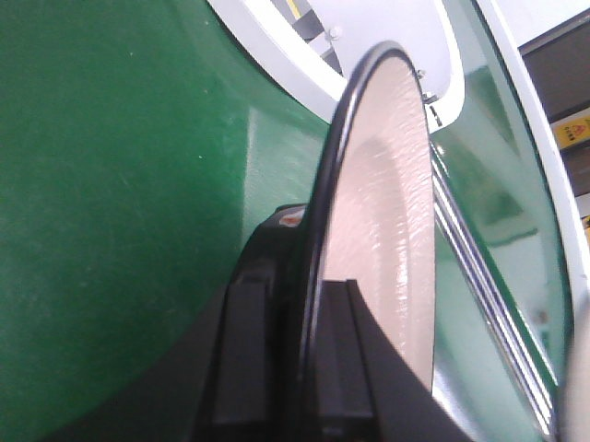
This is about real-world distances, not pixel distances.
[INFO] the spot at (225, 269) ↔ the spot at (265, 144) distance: 12.7 centimeters.
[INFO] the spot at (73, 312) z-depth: 23.9 centimeters.
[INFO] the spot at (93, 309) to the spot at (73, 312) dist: 1.1 centimeters.
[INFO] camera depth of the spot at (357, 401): 7.6 centimeters.
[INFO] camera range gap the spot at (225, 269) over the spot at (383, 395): 24.4 centimeters.
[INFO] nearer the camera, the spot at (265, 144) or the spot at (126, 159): The spot at (126, 159).
